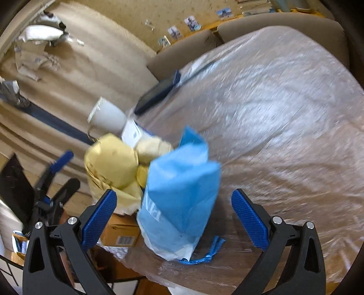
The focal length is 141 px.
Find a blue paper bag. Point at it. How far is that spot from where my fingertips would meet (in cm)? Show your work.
Where the fingertips would meet: at (176, 191), depth ≈ 12.9 cm
Blue paper bag: at (179, 200), depth ≈ 10.6 cm
Ahead = object depth − fingertip depth = 10.6 − 12.9 = -2.3 cm
Right of the fingertips ≈ 0.2 cm
Down from the fingertips ≈ 0.0 cm
Straight-line distance = √(ahead² + right² + down²) = √((-2.3)² + 0.2² + 0.0²) = 2.3 cm
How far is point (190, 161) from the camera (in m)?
0.125
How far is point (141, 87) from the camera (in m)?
1.443
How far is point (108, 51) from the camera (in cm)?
104.0
